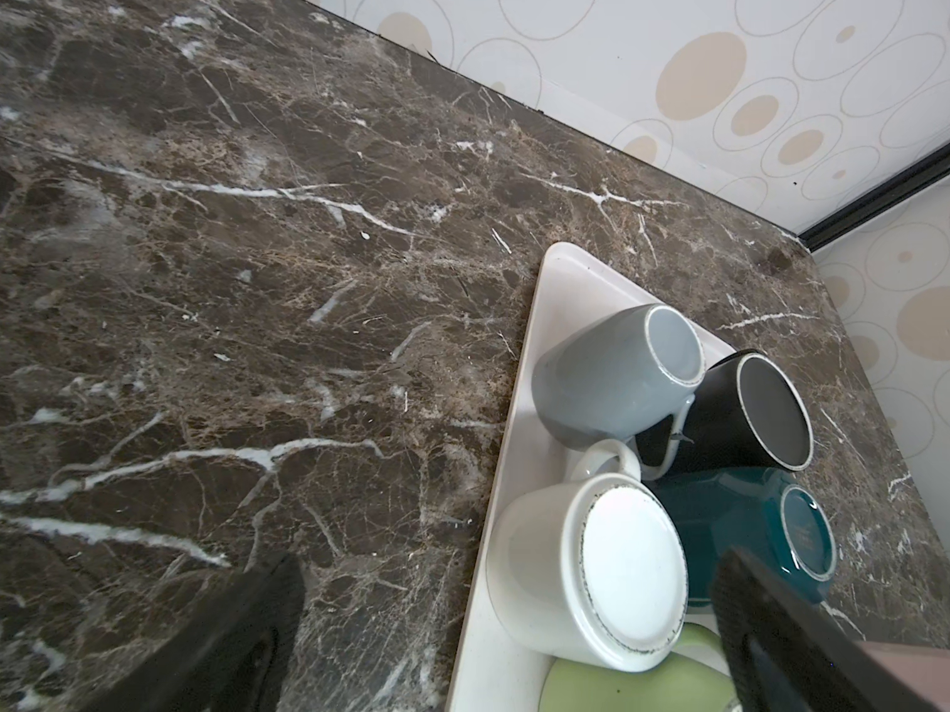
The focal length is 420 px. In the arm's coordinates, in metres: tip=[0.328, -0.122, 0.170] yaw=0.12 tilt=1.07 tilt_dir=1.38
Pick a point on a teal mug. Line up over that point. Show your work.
Teal mug: pixel (807, 537)
Going straight down, the gripper lands at: (346, 589)
Offset right in the image: about 0.221 m
Offset up in the image: about 0.022 m
Image right, in the arm's axes = (cos(yaw), sin(yaw)) = (cos(0.12), sin(0.12)) = (0.993, 0.120)
Image up, in the arm's axes = (-sin(yaw), cos(yaw)) = (-0.120, 0.993)
Move = offset right * image right + offset up * image up = 0.221 * (0.993, 0.120) + 0.022 * (-0.120, 0.993) = (0.217, 0.048) m
New position = tip + move = (0.328, -0.122) + (0.217, 0.048) = (0.545, -0.074) m
Length of the move = sqrt(0.217^2 + 0.048^2) = 0.222 m
Lined up already (within 0.02 m)? 0.222 >= 0.02, so no
